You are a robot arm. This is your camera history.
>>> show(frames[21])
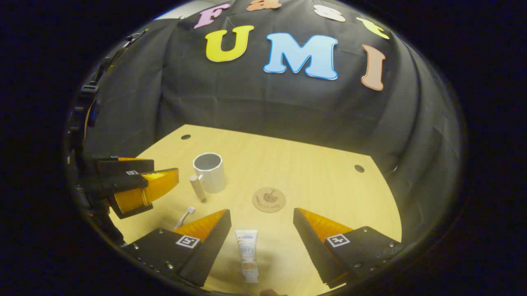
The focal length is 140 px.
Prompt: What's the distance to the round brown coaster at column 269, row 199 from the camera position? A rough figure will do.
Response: Around 13 inches

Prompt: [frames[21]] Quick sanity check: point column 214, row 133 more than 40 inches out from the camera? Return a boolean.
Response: False

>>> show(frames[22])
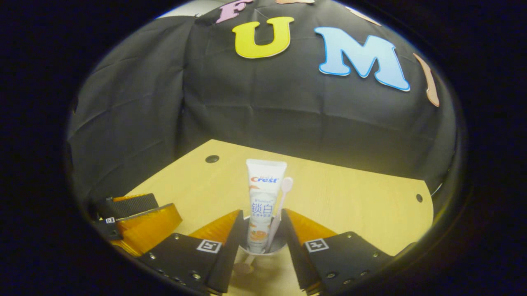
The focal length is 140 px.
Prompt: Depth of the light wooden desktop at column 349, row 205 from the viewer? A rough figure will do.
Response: Around 11 inches

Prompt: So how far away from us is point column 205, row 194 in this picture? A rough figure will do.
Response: Around 12 inches

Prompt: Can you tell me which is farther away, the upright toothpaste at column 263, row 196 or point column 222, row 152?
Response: Point column 222, row 152

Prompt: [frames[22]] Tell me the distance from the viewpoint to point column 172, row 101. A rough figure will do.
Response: Around 26 inches

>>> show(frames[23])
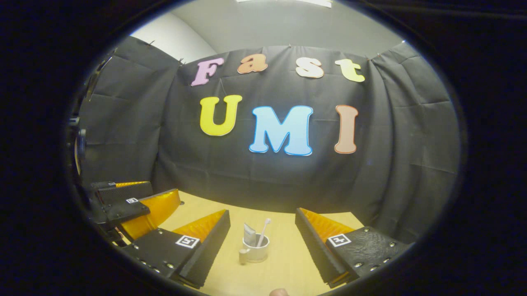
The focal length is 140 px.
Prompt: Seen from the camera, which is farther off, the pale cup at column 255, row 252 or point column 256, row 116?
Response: Point column 256, row 116

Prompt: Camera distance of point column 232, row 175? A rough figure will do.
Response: Around 32 inches

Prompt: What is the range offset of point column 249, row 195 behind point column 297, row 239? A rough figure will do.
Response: Around 14 inches

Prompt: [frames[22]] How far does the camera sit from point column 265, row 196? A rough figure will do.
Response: Around 5 inches

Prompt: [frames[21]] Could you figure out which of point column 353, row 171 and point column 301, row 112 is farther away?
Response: Point column 301, row 112

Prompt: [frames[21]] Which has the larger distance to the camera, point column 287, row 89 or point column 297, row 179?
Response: Point column 287, row 89

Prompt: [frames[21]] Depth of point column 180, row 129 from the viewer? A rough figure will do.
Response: Around 28 inches

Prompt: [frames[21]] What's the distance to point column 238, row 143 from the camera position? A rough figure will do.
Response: Around 24 inches

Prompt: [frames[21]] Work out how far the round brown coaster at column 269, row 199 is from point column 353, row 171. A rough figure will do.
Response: Around 15 inches

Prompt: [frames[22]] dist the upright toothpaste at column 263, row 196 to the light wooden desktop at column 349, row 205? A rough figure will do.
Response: Around 12 inches

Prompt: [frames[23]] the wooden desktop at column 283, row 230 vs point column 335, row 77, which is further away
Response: Point column 335, row 77

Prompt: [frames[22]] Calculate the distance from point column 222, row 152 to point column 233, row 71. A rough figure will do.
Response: Around 18 inches

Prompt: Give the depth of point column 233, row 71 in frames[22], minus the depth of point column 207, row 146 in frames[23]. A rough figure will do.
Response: -12 inches

